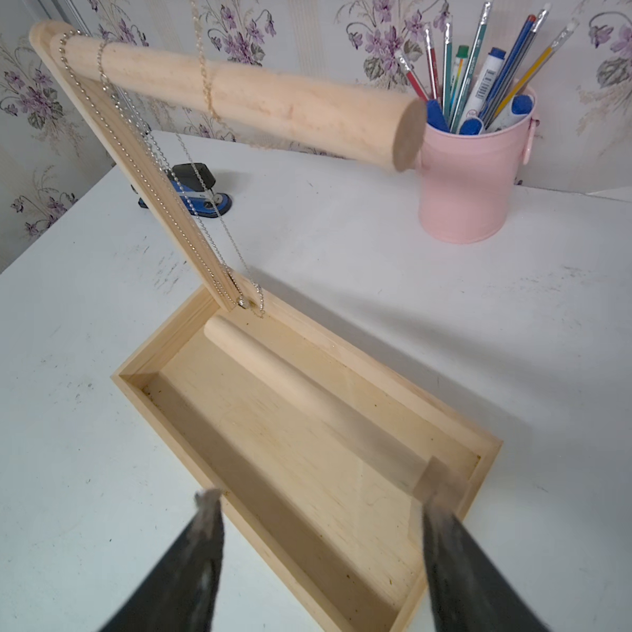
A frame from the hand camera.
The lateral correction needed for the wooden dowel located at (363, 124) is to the right.
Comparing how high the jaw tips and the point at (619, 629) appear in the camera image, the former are higher.
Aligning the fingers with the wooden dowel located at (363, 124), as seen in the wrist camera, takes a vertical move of 0.09 m up.
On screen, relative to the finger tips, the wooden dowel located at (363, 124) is higher.
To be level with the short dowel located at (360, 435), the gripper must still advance 0.05 m.
